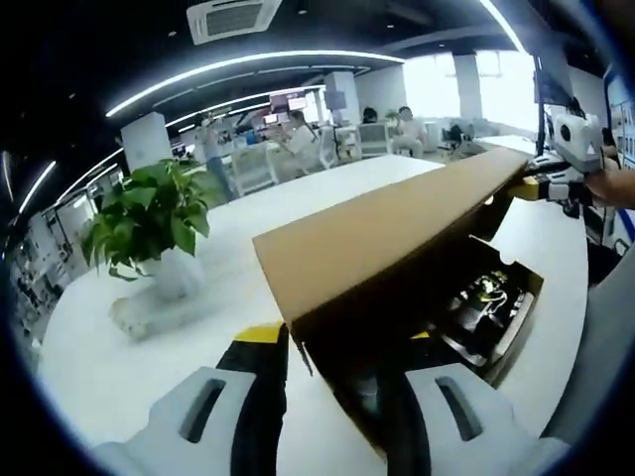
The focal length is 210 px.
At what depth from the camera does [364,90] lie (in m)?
5.569

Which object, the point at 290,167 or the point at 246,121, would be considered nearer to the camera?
the point at 290,167

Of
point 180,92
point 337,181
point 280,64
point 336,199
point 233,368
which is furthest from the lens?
point 280,64

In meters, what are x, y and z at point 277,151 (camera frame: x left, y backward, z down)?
(0.667, -2.664, -1.065)

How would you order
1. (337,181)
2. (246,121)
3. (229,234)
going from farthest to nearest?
(246,121) → (337,181) → (229,234)

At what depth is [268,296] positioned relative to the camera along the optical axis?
1.231 feet

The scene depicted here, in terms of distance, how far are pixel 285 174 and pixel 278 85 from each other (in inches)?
171.21

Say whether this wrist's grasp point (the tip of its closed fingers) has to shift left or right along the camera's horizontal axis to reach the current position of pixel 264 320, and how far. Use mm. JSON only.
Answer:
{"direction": "left", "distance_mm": 103}

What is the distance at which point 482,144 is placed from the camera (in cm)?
168.3

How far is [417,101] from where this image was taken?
434.5 cm

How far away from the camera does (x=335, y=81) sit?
17.829 feet

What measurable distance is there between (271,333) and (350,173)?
95.4cm

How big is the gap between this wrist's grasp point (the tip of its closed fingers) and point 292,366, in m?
0.191

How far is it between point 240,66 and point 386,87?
13.225 feet

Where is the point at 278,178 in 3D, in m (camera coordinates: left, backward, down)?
(0.682, -2.867, -0.733)

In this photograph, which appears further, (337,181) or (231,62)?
(231,62)

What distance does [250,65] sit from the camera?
356.0 cm

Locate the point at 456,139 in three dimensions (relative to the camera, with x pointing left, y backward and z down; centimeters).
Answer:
(-277.5, -355.4, -192.7)

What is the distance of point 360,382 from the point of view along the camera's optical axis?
166 mm

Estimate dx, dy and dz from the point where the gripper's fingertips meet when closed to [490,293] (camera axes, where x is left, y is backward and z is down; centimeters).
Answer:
(-22.2, -8.4, 3.4)

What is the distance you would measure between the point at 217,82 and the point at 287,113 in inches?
107.23

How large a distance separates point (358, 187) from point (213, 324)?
0.659m

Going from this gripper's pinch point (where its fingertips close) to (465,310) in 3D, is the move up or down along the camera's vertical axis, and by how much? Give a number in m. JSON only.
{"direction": "down", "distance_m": 0.048}

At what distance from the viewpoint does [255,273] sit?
0.438 m

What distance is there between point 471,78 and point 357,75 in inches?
150.34

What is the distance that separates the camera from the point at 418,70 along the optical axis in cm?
395.3
